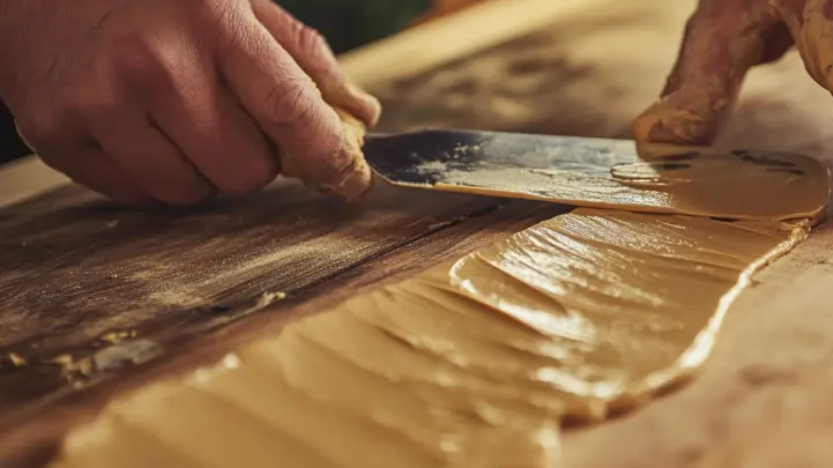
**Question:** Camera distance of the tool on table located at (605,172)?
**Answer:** The tool on table located at (605,172) sits about 57.7 cm away.

